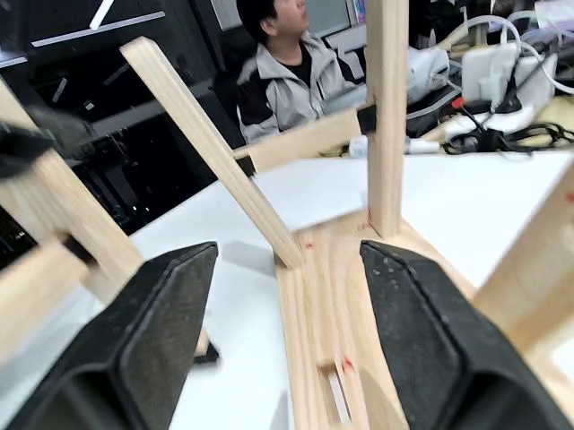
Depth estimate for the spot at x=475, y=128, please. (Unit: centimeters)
38.8cm
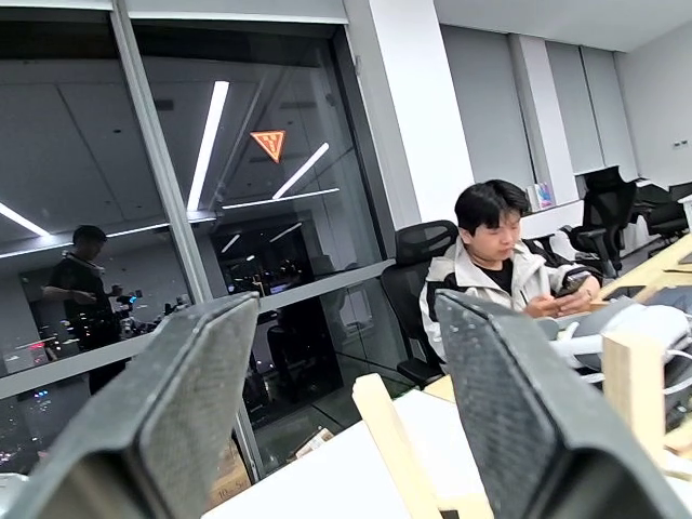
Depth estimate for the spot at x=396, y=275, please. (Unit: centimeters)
141.8cm
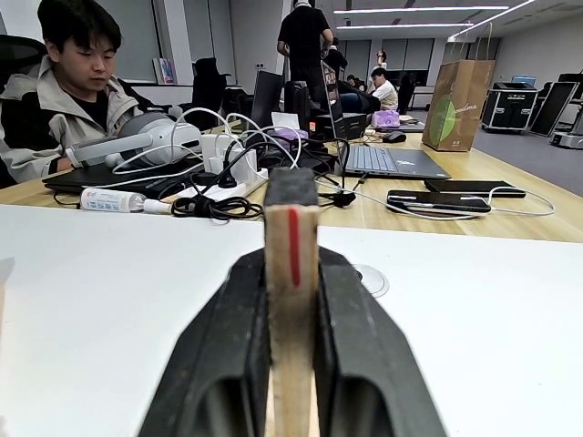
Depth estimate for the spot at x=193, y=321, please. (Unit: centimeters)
6.2cm
